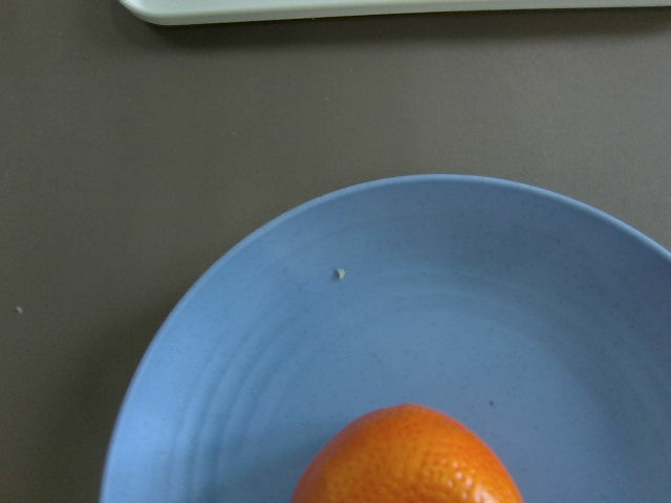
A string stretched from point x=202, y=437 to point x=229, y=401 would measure 1.6 centimeters.
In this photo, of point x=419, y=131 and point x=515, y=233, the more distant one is point x=419, y=131.
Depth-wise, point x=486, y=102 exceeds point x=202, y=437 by 3.8 centimeters.
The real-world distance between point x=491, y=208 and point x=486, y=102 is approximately 6.6 centimeters.
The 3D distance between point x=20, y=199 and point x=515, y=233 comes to 22.5 centimeters.
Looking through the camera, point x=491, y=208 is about 17.9 centimeters away.
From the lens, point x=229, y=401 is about 18.6 centimeters away.
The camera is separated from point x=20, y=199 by 23.2 centimeters.
